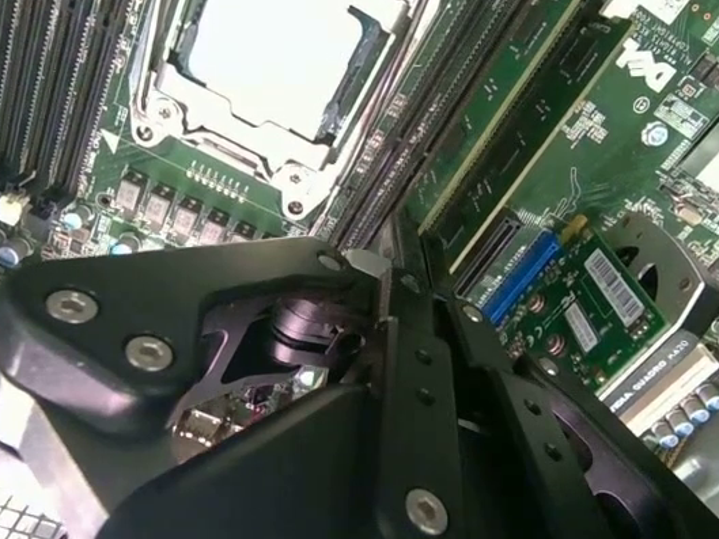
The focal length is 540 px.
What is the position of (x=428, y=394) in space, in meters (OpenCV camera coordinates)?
(0.011, 0.020, 0.087)

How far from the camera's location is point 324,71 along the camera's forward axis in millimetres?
164

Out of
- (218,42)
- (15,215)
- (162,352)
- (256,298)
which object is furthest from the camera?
(15,215)

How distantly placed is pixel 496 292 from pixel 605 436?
10.7 cm

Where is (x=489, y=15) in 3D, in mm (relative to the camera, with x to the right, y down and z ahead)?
(39, -75, 159)

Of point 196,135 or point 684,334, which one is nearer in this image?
point 684,334

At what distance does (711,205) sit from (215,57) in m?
0.18

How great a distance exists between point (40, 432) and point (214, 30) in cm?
12.8

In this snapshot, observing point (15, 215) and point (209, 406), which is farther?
point (209, 406)

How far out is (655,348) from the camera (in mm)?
136

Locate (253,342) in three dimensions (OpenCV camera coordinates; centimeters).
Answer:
(-2.2, 1.5, 11.1)

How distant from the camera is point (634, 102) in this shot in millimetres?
172

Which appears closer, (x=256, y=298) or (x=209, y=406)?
(x=256, y=298)

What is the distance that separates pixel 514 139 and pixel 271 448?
0.425ft

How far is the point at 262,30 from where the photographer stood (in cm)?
15.8

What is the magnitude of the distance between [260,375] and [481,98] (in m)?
0.11

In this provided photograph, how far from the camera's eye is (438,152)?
0.18 metres

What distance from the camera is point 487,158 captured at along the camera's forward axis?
18.0 cm

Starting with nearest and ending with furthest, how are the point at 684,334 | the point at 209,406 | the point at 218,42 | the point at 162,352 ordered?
the point at 162,352 → the point at 684,334 → the point at 218,42 → the point at 209,406

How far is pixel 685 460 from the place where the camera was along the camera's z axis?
244 millimetres

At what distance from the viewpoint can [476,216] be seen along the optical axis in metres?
0.17

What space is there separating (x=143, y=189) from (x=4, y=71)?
0.179 feet

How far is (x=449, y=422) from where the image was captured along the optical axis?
82 mm
